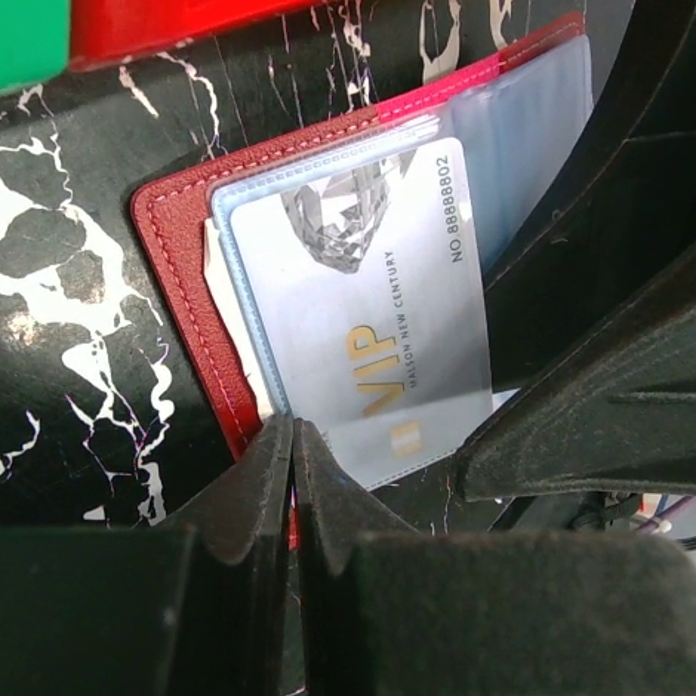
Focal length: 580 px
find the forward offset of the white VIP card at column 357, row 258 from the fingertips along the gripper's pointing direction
2 centimeters
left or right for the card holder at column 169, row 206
left
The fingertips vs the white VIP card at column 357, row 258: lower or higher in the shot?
lower
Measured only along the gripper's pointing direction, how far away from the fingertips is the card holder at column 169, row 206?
2 centimeters
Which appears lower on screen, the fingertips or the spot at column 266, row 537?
the spot at column 266, row 537
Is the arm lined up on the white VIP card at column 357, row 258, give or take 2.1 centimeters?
nope
